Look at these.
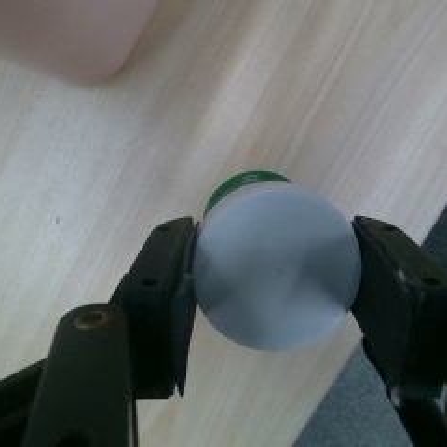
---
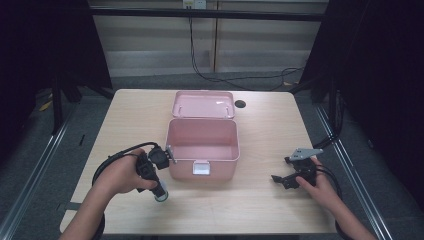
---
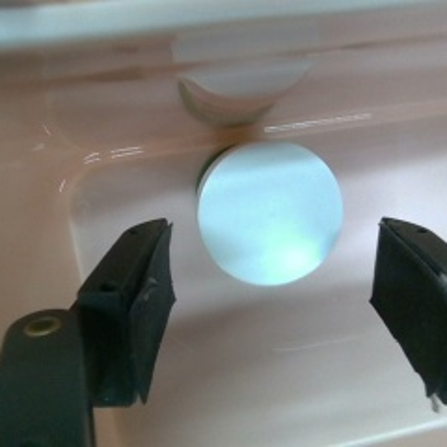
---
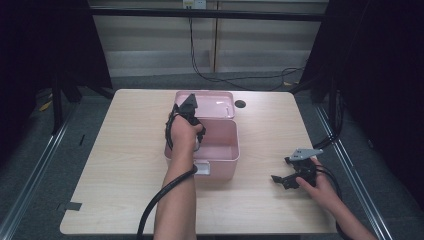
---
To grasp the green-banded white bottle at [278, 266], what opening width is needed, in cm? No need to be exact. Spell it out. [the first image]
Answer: four centimetres
